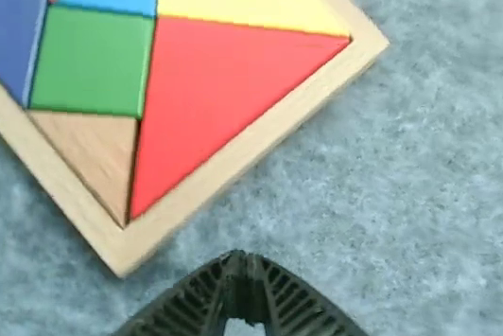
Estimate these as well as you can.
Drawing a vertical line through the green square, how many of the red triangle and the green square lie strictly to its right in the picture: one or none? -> One.
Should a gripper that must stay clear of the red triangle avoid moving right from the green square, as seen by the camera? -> Yes.
